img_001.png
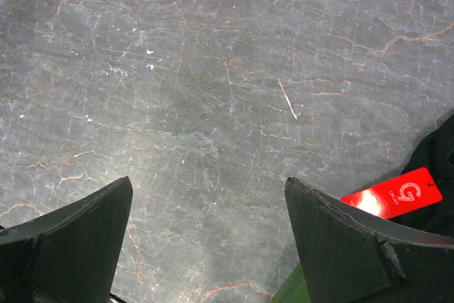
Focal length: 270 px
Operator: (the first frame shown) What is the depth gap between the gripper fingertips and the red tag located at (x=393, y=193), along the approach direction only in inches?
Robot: 4.7 in
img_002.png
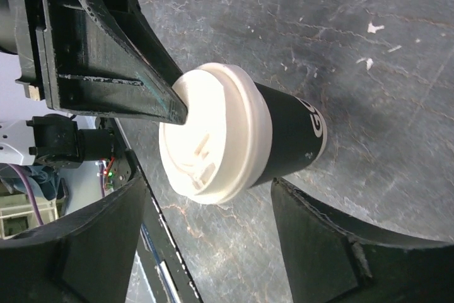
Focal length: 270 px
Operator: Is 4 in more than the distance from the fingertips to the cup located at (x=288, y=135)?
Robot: yes
